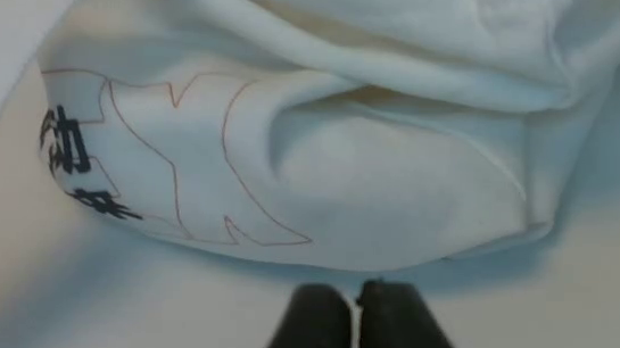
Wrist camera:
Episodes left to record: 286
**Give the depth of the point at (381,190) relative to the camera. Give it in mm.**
251 mm

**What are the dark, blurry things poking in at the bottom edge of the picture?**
The gripper's fingers

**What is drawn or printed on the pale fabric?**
It has thin reddish outlines of a shape and some bold black characters at the left end.

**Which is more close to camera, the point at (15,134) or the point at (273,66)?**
the point at (273,66)

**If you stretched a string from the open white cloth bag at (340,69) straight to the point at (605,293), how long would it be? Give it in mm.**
98 mm

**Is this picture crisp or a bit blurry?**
A bit blurry

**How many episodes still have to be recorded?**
286 episodes

